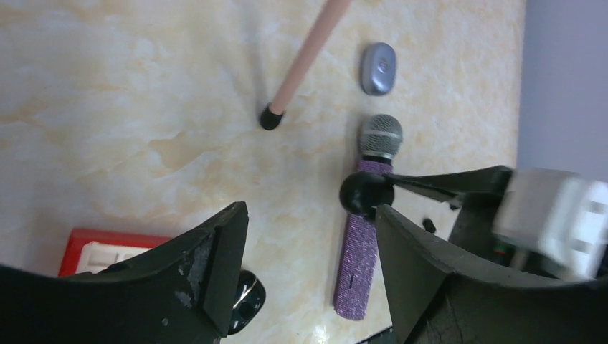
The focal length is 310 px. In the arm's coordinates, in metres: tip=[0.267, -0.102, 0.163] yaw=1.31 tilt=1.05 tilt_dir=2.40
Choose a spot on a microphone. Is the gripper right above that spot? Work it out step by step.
Microphone: pixel (381, 139)
Going straight down, the gripper lands at: (200, 195)
Gap right in the picture ≈ 0.182 m
Gap up in the picture ≈ 0.058 m
Picture right, in the arm's axes = (cos(yaw), sin(yaw)) = (cos(1.31), sin(1.31)) = (0.258, 0.966)
Picture up, in the arm's axes = (-sin(yaw), cos(yaw)) = (-0.966, 0.258)
Move = gap right * picture right + gap up * picture up = 0.182 * (0.258, 0.966) + 0.058 * (-0.966, 0.258) = (-0.009, 0.191) m
New position = tip + move = (0.267, -0.102) + (-0.009, 0.191) = (0.258, 0.089) m
Distance to move = sqrt((-0.009)^2 + 0.191^2) = 0.191 m
Lined up (within 0.02 m)? 0.191 >= 0.02, so no
